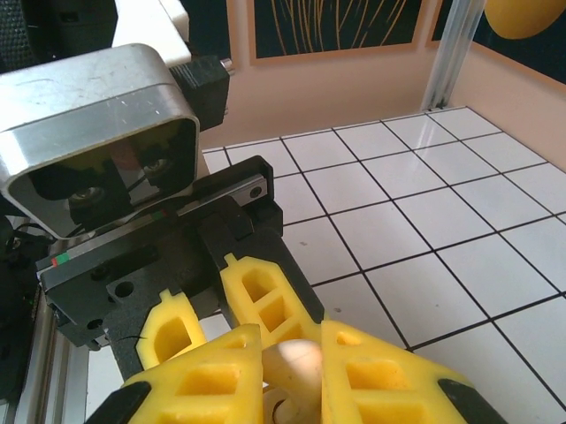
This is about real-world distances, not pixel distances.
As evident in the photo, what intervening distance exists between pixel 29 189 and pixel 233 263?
0.214 feet

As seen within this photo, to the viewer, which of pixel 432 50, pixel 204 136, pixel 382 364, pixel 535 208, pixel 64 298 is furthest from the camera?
pixel 432 50

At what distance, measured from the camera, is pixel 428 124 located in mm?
655

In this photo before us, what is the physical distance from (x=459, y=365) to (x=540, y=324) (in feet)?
0.362

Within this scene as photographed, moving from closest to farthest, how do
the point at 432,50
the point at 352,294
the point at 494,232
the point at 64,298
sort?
the point at 64,298, the point at 352,294, the point at 494,232, the point at 432,50

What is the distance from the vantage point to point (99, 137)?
0.069m

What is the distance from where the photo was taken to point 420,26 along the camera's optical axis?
64.9 cm

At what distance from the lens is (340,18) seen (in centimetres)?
59.3

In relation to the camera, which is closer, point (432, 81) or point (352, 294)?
point (352, 294)

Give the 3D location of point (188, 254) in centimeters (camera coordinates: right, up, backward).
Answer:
(-3.7, -1.5, -13.6)

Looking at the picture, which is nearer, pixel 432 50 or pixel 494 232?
pixel 494 232

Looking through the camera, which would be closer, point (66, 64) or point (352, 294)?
point (66, 64)

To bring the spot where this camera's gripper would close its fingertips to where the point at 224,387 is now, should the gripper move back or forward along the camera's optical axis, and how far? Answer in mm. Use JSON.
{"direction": "back", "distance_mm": 21}

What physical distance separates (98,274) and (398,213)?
1.399ft

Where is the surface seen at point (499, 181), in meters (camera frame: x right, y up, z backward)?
(0.334, 0.053, -0.534)

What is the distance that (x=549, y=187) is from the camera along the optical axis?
524 millimetres

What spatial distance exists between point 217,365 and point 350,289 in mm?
338

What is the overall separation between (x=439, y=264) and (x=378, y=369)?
388 millimetres

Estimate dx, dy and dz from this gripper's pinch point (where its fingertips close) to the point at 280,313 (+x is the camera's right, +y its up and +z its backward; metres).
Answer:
(-0.003, 0.001, -0.027)

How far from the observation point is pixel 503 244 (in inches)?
17.41

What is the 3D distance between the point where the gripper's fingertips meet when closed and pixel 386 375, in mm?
29

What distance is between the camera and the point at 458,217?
1.561ft

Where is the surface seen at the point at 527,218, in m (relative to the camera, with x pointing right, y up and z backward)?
(0.338, -0.004, -0.477)

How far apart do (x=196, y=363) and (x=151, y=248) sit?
0.063 metres

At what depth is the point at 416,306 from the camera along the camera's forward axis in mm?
377

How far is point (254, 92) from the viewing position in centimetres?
62.5

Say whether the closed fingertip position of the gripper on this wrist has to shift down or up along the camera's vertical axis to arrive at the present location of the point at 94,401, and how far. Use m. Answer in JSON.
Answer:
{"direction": "down", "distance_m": 0.129}
